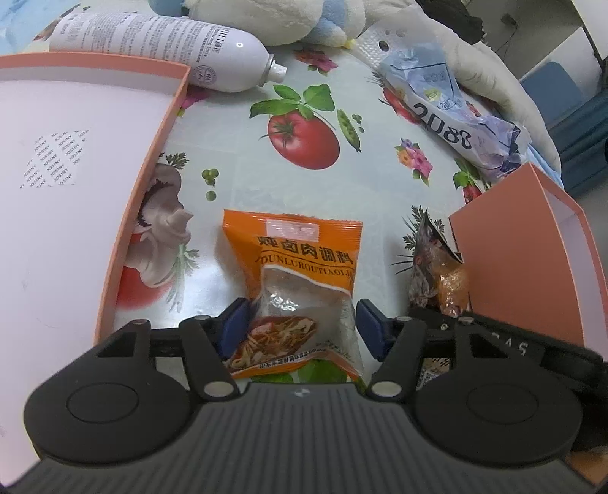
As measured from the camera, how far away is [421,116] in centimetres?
32.5

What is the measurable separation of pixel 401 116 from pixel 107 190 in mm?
322

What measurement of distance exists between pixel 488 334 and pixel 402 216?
18.3 cm

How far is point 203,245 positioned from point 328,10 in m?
0.276

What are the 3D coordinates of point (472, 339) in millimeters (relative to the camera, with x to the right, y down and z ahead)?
(58, 35, 81)

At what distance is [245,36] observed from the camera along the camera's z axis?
0.602 feet

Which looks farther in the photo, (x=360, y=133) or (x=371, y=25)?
(x=371, y=25)

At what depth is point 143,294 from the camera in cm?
14.3

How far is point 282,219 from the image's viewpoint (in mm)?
167

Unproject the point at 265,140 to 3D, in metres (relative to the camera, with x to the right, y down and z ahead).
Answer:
(-0.031, -0.080, 0.220)

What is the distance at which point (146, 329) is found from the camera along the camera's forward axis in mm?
82

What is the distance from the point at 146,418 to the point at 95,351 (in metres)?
0.035

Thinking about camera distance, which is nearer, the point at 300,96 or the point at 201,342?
the point at 201,342

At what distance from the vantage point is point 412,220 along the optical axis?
0.840 ft

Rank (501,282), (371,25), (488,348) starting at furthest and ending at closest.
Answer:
(371,25)
(501,282)
(488,348)

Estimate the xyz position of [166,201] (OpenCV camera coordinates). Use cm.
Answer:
(-8.9, -2.4, 16.9)

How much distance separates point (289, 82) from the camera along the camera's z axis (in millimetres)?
260

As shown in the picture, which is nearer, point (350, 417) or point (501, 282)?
point (350, 417)

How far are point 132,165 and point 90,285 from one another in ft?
0.281

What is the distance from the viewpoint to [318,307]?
143 millimetres

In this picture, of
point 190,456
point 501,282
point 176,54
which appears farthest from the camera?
point 501,282

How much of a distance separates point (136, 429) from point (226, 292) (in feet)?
0.410

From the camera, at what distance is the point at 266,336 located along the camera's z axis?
13.4cm
